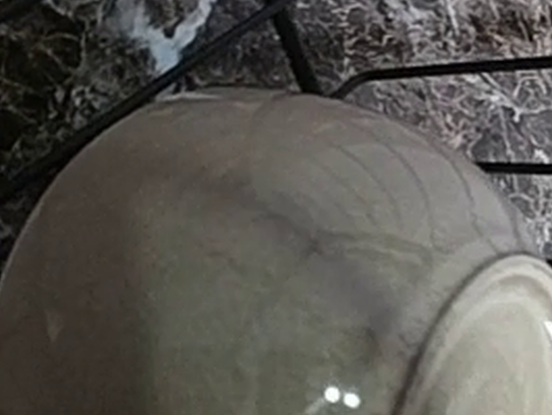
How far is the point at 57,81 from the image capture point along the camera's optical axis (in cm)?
14.2

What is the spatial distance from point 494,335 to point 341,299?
0.026m

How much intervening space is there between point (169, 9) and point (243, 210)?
8.4cm

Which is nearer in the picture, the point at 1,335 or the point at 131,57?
the point at 1,335

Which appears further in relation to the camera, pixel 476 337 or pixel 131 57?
pixel 131 57

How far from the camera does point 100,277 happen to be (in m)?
0.095

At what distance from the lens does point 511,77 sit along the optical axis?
27.8 centimetres

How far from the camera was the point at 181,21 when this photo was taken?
16.3 cm

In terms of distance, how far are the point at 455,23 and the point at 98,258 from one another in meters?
0.188

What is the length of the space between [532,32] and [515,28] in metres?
0.017

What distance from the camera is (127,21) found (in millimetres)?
153

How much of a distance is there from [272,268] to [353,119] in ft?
0.108

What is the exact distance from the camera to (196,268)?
0.091 m

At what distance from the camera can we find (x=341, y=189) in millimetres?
97

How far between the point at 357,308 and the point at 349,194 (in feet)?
0.057

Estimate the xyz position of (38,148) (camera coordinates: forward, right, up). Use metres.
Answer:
(0.140, -0.048, 0.012)

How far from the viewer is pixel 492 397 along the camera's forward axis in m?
0.099

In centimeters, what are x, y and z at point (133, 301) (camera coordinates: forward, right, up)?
(9.2, -1.9, -1.2)

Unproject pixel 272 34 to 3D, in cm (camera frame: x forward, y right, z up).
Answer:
(18.4, -0.1, 4.6)

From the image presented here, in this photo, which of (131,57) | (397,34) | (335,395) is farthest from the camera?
(397,34)

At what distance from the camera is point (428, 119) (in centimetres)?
23.5

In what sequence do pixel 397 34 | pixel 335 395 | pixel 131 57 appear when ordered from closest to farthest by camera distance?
1. pixel 335 395
2. pixel 131 57
3. pixel 397 34
